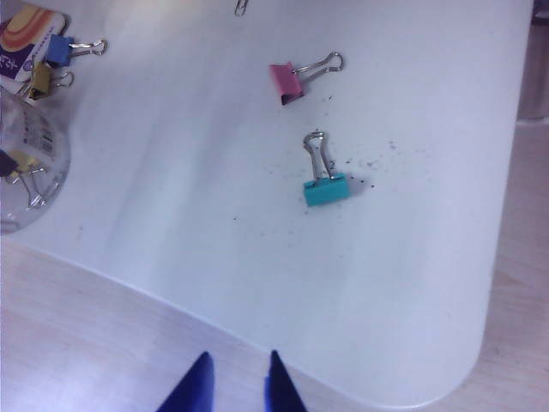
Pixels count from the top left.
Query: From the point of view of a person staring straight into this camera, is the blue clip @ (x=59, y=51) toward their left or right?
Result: right
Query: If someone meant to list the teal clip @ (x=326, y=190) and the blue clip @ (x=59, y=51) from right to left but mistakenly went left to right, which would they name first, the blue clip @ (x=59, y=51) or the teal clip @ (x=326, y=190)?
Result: the blue clip
